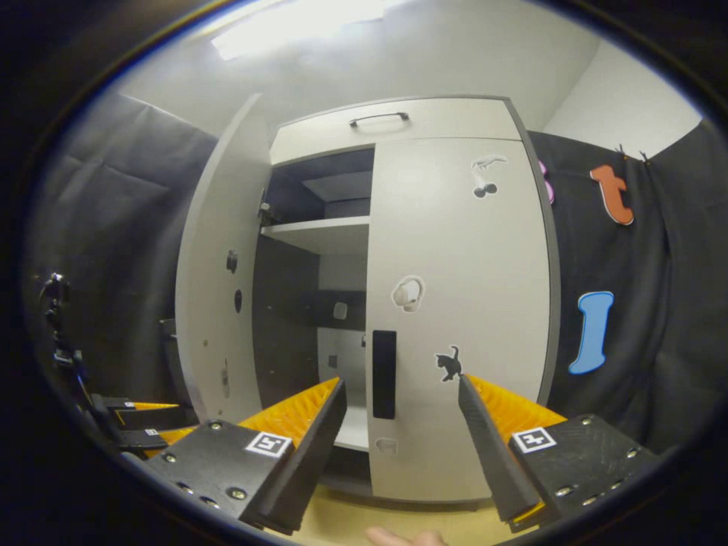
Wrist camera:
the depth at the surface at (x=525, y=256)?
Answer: about 27.9 centimetres
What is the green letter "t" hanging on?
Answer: The "t" is red-orange, not green; it's on a black curtain.
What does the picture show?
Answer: A fisheye view of a white cabinet with its left door open, with black and orange gripper fingers in front and dark curtains on both sides.
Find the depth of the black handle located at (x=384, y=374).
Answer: about 31.4 centimetres
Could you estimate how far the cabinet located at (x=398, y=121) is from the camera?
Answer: about 38.2 centimetres
